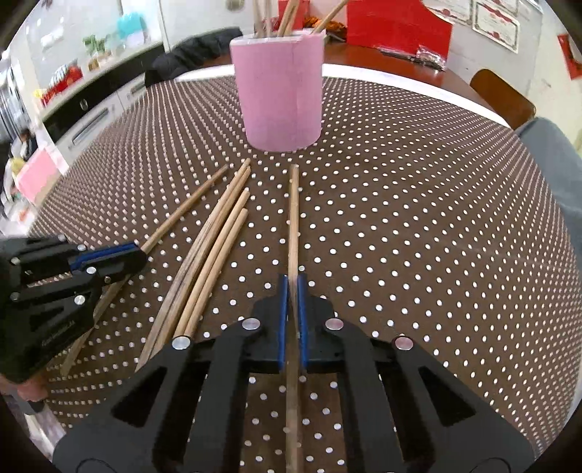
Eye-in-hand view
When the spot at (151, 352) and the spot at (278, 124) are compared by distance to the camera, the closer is the spot at (151, 352).
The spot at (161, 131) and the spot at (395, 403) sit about 0.355 metres from each other.
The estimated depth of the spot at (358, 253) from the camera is 0.143 metres.
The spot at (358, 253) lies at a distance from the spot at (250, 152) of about 0.142 metres.
